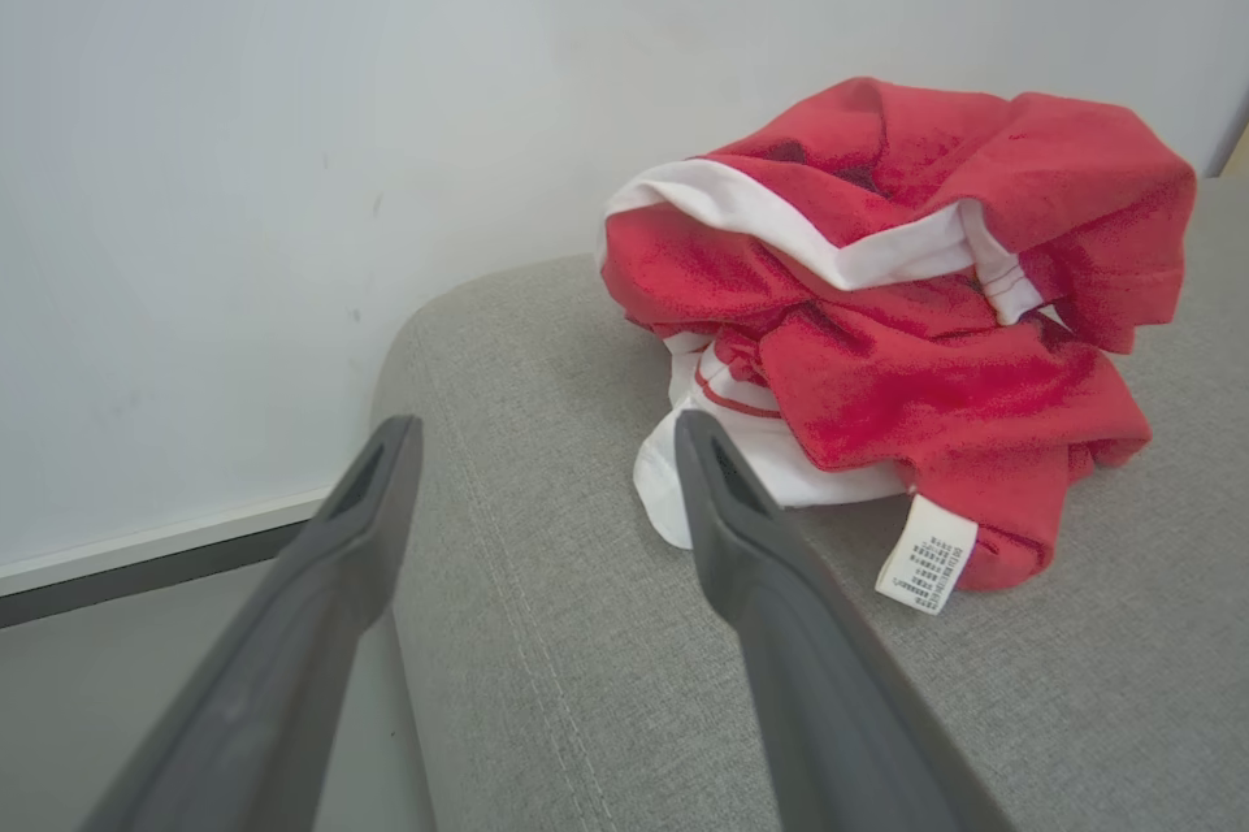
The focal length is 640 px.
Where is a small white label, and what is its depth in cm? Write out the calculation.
Location: (923, 555)
Edge pixels: (906, 603), (948, 512)
Size in pixels = √((948 − 906)² + (603 − 512)²) = 100 px
True size ≈ 2.7 cm
Depth = focal length × true size / size in pixels = 640 × 2.7 / 100 = 17.3 cm
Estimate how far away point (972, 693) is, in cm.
16.9
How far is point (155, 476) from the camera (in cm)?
51.5
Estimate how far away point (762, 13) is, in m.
0.492
